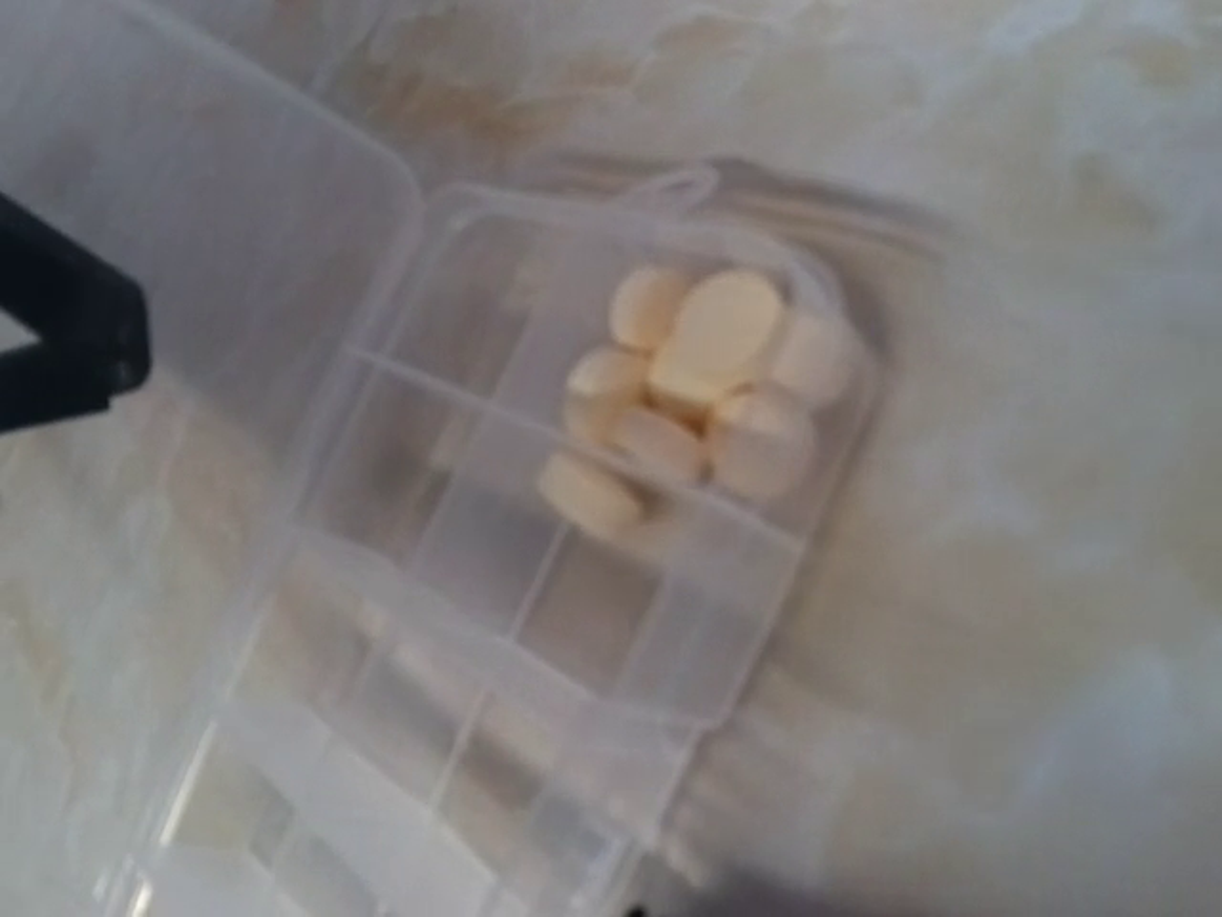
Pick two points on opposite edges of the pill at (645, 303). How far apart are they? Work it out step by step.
Physical size ≈ 1.1 cm
Edge pixels: (627, 347), (661, 268)
Size in the image = √((661 − 627)² + (347 − 268)²) = 86 px
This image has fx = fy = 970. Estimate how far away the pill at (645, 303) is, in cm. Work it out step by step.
Depth = focal length × physical size ÷ size in the image = 970 × 1.1 ÷ 86 = 12.4 cm
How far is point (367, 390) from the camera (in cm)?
15.2
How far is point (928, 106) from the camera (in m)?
0.110
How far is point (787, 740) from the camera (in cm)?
9.7
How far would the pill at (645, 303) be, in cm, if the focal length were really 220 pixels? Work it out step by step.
Depth = focal length × physical size ÷ size in the image = 220 × 1.1 ÷ 86 = 2.8 cm
